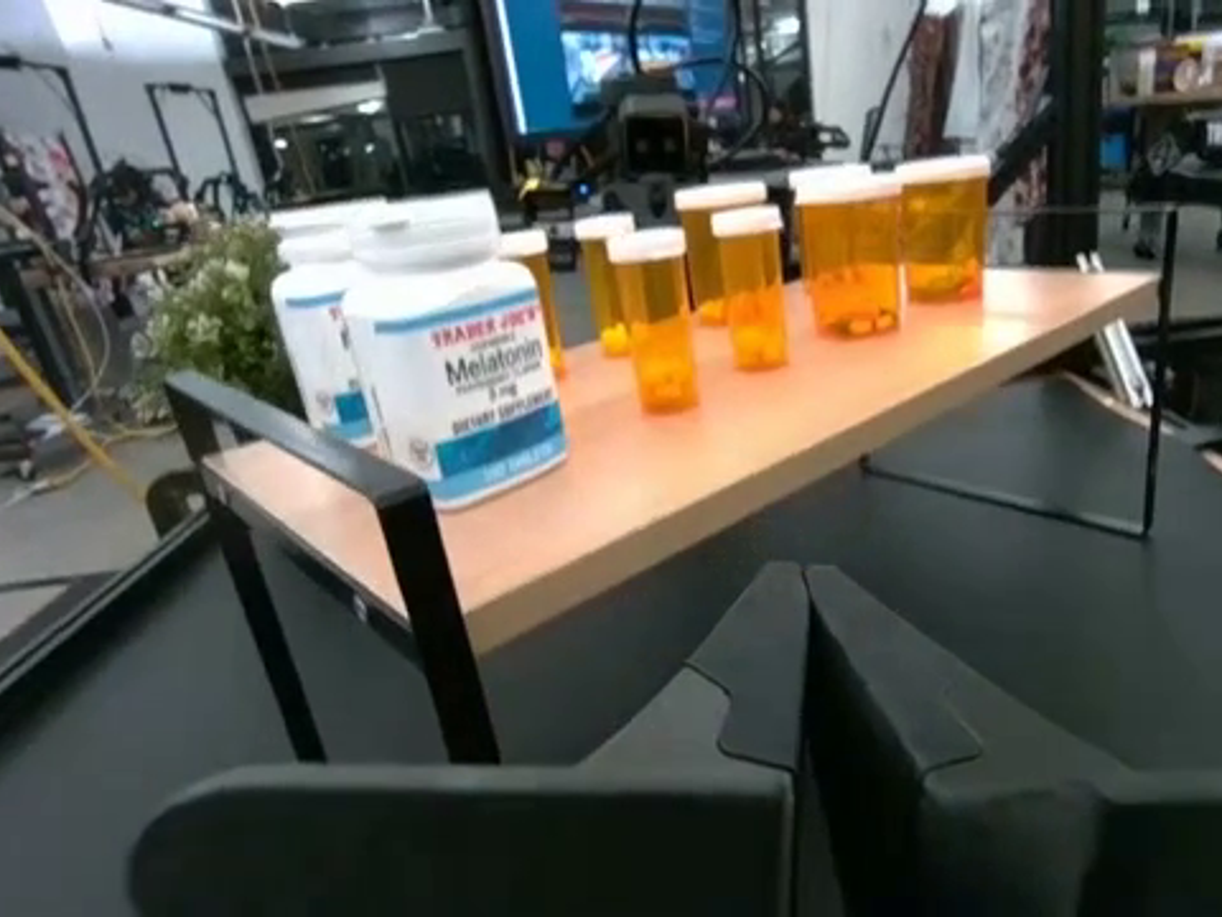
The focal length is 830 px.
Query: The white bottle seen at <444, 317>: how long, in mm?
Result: 83 mm
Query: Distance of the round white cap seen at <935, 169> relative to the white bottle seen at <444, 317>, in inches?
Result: 10.8 in
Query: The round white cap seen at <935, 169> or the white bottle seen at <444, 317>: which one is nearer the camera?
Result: the white bottle
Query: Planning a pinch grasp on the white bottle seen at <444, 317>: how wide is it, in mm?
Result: 51 mm
